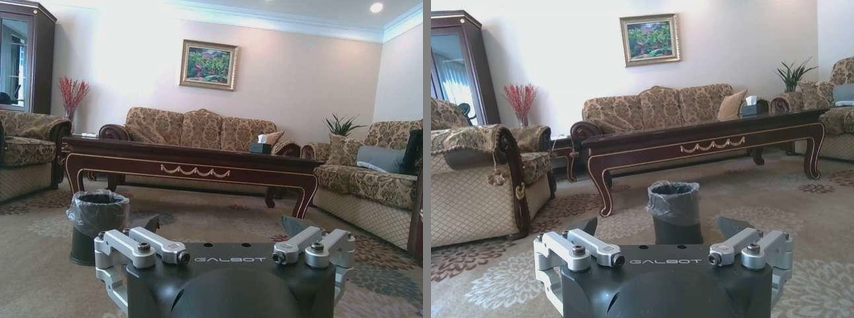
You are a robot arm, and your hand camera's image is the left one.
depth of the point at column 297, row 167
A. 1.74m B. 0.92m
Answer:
A.
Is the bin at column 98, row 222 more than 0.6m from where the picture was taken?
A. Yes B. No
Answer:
A.
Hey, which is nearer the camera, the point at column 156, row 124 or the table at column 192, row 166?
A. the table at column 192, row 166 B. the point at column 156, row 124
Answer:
A.
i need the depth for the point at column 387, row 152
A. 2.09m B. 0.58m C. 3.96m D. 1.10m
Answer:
A.
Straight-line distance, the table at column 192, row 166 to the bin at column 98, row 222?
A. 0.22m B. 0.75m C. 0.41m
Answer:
B.
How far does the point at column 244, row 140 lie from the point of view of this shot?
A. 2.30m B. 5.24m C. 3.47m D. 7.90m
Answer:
C.
